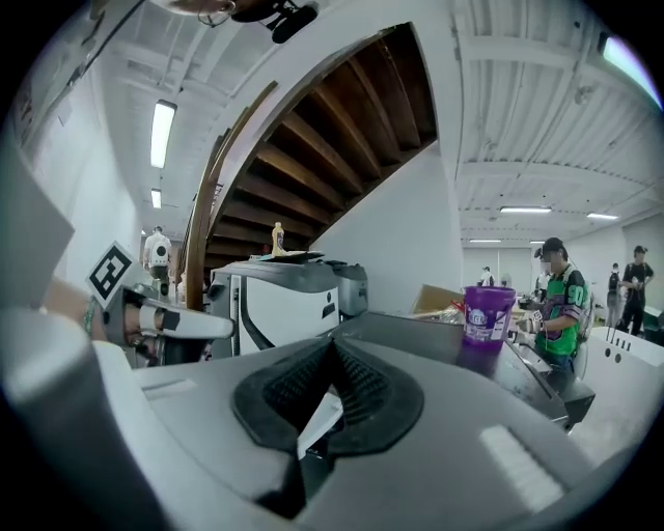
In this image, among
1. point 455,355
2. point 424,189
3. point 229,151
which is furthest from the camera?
point 424,189

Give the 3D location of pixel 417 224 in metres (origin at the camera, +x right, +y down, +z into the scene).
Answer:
(0.820, -0.363, 1.451)

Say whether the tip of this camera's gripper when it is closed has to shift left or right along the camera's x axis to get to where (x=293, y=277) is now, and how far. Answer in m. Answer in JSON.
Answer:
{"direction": "left", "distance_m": 0.165}

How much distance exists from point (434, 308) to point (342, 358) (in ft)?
3.852

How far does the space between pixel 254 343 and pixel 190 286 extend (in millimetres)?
1079

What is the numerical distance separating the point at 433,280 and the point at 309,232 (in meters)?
1.507

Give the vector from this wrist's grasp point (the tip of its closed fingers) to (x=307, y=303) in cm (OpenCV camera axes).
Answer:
(-10.9, 12.3, 52.1)

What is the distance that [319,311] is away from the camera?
0.676 metres

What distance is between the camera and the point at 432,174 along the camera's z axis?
4.560 ft

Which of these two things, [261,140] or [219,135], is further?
[219,135]

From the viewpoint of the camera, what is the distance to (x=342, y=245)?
1850mm

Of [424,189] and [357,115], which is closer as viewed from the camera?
[357,115]

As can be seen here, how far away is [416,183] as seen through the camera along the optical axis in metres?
1.462

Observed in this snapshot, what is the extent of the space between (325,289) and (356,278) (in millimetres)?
616

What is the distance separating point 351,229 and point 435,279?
104.7 centimetres

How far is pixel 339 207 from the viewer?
1.771 metres

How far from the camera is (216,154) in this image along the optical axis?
113.8cm

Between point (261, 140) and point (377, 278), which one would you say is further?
point (377, 278)

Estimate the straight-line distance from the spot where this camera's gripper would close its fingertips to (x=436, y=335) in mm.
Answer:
538

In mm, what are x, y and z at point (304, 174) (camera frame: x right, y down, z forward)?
(-267, -736, 1232)

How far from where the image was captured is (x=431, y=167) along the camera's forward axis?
1.392m

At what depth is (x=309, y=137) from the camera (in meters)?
0.931

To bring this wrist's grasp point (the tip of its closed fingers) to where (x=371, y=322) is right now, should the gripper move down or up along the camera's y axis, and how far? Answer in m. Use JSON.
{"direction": "down", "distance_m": 0.204}

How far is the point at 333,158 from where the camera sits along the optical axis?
118.7cm

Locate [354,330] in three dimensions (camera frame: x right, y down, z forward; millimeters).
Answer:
(65, 245, 522)

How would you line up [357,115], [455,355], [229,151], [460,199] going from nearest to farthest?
[455,355], [357,115], [229,151], [460,199]

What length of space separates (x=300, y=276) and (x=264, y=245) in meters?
1.270
